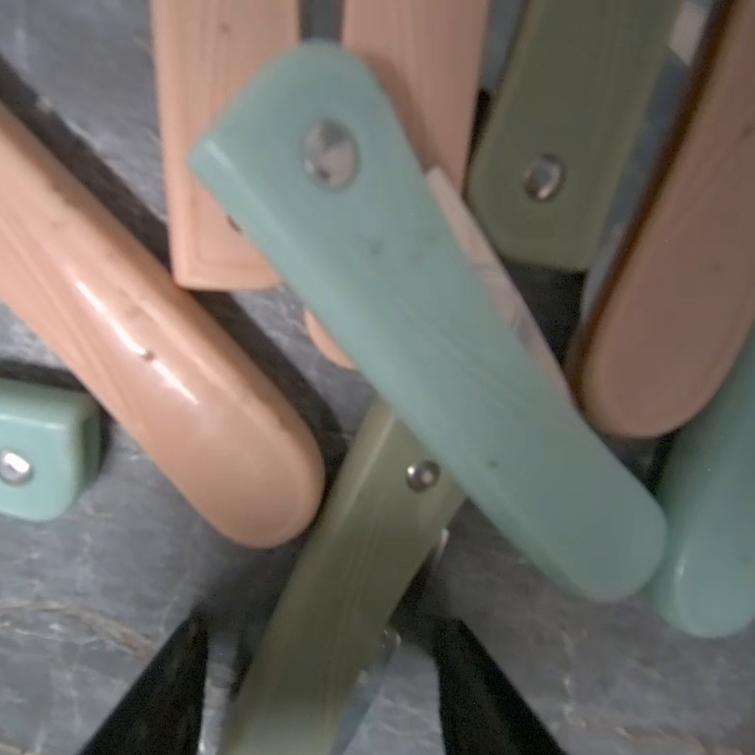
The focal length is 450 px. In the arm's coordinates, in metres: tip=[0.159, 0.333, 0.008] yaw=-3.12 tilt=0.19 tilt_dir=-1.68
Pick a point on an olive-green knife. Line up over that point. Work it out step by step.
Olive-green knife: pixel (337, 605)
Spot straight below the gripper: (331, 639)
Offset right in the image ≈ 0.001 m
Offset up in the image ≈ 0.017 m
Image right, in the arm's axes = (cos(yaw), sin(yaw)) = (cos(-3.12), sin(-3.12)) = (-1.000, -0.022)
Image up, in the arm's axes = (-sin(yaw), cos(yaw)) = (0.022, -1.000)
Move = offset right × image right + offset up × image up = 0.001 × (-1.000, -0.022) + 0.017 × (0.022, -1.000) = (-0.001, -0.017) m
Target = tip + move = (0.159, 0.333) + (-0.001, -0.017) = (0.158, 0.316) m
Distance to move = √((-0.001)² + (-0.017)²) = 0.017 m
Lined up before the move (within 0.02 m)? 0.017 < 0.02, so yes
